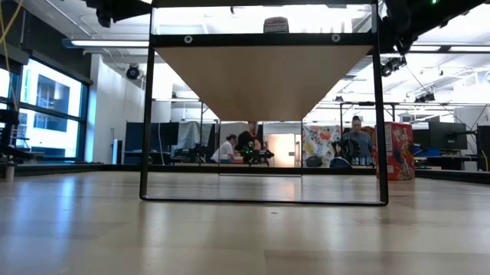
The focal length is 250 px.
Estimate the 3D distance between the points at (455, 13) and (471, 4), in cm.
1.8
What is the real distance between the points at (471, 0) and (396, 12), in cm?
11.8
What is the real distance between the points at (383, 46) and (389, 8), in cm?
8.0
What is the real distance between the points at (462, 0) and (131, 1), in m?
0.52
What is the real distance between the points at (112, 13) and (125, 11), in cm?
2.5
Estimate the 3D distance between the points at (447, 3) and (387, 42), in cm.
8.6
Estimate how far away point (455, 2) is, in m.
0.36
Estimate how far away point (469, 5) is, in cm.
36.1
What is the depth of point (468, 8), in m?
0.36
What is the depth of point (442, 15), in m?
0.37
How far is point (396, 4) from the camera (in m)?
0.34
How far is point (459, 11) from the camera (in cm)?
36.8
